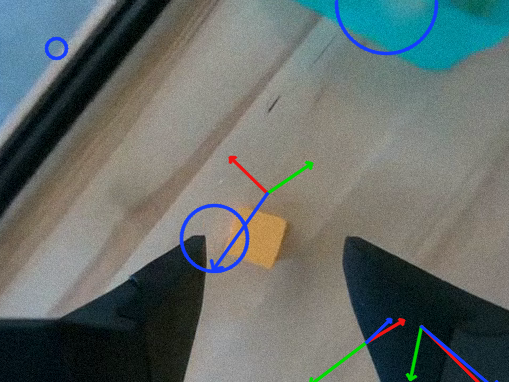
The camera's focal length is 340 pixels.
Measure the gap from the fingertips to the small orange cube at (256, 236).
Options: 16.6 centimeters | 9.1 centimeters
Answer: 9.1 centimeters
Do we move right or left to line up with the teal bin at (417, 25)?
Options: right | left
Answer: right
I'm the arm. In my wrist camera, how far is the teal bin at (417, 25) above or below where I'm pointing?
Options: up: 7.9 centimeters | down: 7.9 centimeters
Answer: up: 7.9 centimeters
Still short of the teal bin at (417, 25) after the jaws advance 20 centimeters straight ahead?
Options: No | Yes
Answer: No
